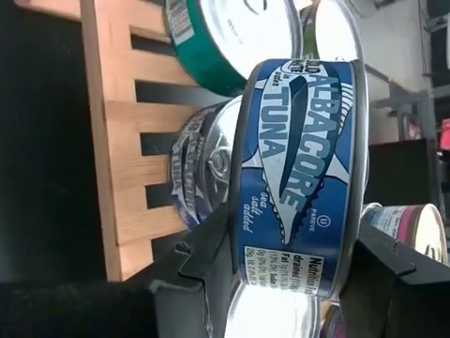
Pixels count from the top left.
Sweeping the silver-lidded can at <202, 149> farther from the blue albacore tuna can at <299, 154>: fingers go on which side of the silver-lidded can at <202, 149>, right or left, in the camera view?
right
If the blue albacore tuna can at <299, 154> gets picked up only if it is not farther from the camera than the silver lid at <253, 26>, does the blue albacore tuna can at <299, 154> get picked up?
yes
Scanning the picture left to right like English text, which would you reach first, the silver-lidded can at <202, 149> or the blue albacore tuna can at <299, 154>?
the silver-lidded can
If you moved straight from the lens to each object at the same pace, which trip, to the silver lid or the blue albacore tuna can at <299, 154>, would be quicker?
the blue albacore tuna can
